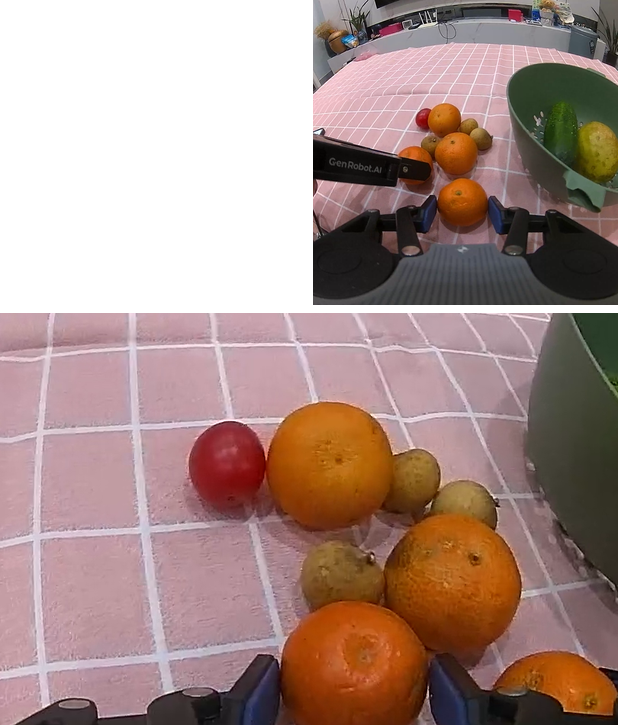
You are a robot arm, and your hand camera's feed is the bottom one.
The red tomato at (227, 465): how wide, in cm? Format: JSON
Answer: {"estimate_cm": 2.7}
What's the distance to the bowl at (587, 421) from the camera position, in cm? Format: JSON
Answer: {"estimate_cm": 19.6}
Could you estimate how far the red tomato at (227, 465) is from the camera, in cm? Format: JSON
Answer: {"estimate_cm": 18.4}
